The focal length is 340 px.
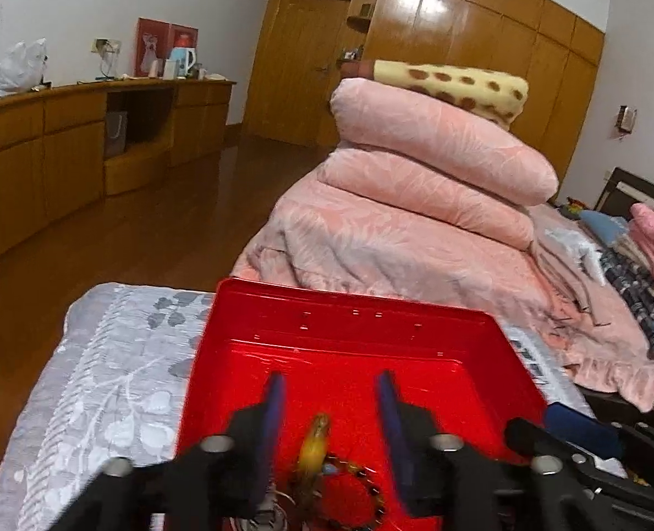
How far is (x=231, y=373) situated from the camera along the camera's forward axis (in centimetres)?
25.6

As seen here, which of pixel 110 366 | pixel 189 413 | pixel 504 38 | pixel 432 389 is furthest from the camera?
pixel 504 38

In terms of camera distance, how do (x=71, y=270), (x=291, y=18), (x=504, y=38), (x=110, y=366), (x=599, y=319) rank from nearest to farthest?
(x=110, y=366) → (x=599, y=319) → (x=71, y=270) → (x=504, y=38) → (x=291, y=18)

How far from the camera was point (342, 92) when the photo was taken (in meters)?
0.79

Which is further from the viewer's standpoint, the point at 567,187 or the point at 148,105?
the point at 567,187

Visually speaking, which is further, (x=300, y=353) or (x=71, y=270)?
(x=71, y=270)

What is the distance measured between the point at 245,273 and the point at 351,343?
1.798 ft

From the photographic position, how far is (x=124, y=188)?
155.3 cm

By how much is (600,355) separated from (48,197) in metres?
2.06

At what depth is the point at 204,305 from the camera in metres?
0.32

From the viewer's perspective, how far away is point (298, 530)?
0.509 ft

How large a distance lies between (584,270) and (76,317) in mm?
1279

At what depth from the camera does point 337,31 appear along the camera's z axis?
9.738 ft

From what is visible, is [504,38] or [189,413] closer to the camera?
[189,413]

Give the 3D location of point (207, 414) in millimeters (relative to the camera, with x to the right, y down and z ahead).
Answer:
(-81, 99, 201)

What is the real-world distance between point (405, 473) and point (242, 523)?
0.14 m

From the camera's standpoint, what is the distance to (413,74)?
776 millimetres

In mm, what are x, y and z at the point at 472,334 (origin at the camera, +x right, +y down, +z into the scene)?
(141, 65, 301)

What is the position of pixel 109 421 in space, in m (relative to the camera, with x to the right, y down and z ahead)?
(-0.154, 0.106, 0.183)

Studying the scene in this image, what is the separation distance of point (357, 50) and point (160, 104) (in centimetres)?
206.3

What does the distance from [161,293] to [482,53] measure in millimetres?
3347

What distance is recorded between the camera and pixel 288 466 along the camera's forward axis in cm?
19.6

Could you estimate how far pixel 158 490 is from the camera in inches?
2.34
